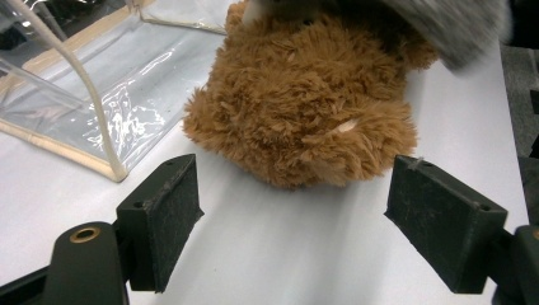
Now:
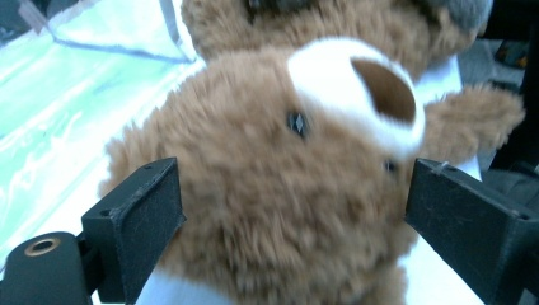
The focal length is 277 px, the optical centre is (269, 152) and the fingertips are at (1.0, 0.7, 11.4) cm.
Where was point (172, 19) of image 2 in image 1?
out of view
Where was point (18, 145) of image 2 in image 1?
[123, 95]
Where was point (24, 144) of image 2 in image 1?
[127, 94]
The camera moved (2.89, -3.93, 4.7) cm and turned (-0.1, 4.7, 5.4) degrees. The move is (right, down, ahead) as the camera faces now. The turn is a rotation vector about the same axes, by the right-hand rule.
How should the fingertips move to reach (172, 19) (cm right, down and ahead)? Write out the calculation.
Same point in image 1: out of view, so can't triangulate
Depth by eye ~ 26.0 cm
Right of the camera ~ -9.2 cm
Down from the camera ~ -12.6 cm
From the fingertips = (right, down, depth) - fingertips = (-9.2, -12.6, 26.0) - (1.0, 0.7, 11.4) = (-10.2, -13.3, 14.6) cm
Would closing now pinch that exact spot? no
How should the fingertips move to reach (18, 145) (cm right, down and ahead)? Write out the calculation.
Same point in image 1: (123, 95)
Lens distortion: small
With the camera's turn undone = (123, 95) rotated by (0.1, -4.7, -5.4) degrees = (87, 107)
Shift in x = 87 - 18 = 69 px
Pixels from centre = 87 - 269 = -182 px
Depth = (focal length * move right - pixels from centre * move ahead) / shift = (277 * 2.89 - (-182) * 4.7) / 69 = (800.53 - (-855.4)) / 69 = 1655.93 / 69 = 24.0 cm
Right of the camera ~ -22.0 cm
Down from the camera ~ -0.6 cm
From the fingertips = (right, down, depth) - fingertips = (-22.0, -0.6, 24.0) - (1.0, 0.7, 11.4) = (-23.0, -1.3, 12.6) cm
Would closing now pinch that exact spot? no
